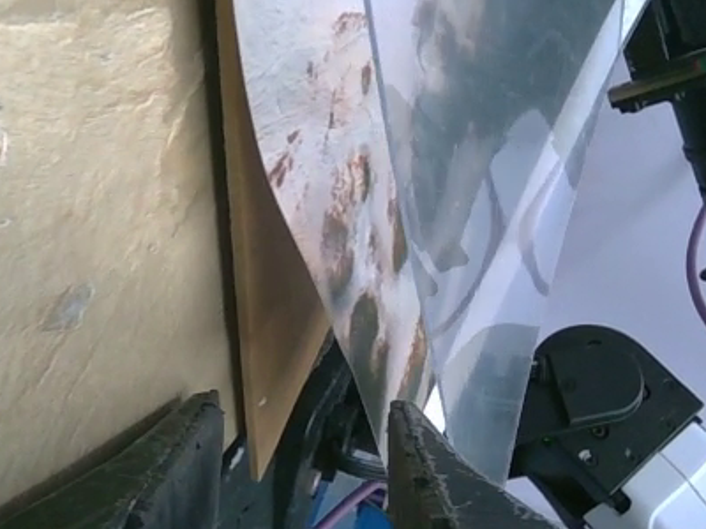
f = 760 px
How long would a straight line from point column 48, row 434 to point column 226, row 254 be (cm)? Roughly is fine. 5 cm
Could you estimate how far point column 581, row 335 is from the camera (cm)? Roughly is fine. 33 cm
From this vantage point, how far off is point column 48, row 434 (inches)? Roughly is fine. 4 in
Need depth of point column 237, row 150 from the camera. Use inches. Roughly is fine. 5 in
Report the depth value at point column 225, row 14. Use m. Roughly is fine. 0.10 m
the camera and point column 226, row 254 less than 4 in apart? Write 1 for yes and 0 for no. 0
